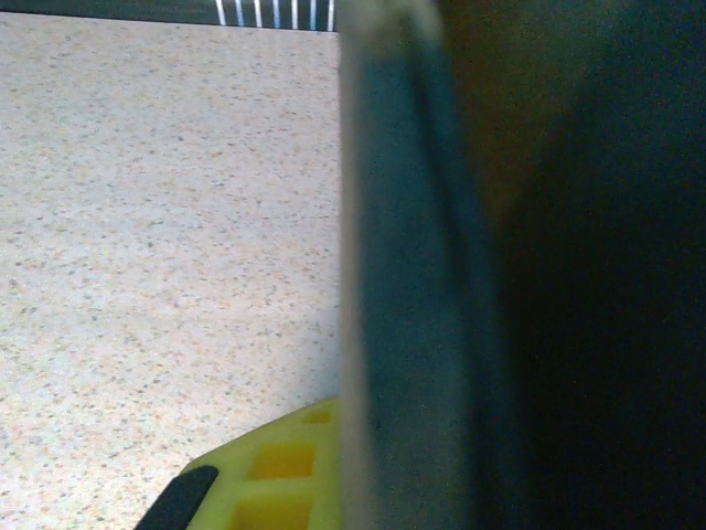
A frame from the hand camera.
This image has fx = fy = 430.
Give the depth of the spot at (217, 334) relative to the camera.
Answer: 33.2 centimeters.
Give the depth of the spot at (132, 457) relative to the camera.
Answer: 29.6 centimeters.
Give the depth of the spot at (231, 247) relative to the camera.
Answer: 35.7 centimeters.
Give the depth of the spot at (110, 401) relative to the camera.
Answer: 30.7 centimeters.
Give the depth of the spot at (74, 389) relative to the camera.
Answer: 30.7 centimeters.
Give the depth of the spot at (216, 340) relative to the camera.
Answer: 33.0 centimeters.
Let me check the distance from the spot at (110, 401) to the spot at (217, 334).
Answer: 8.7 centimeters.
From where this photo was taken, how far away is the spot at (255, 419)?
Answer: 31.4 centimeters.
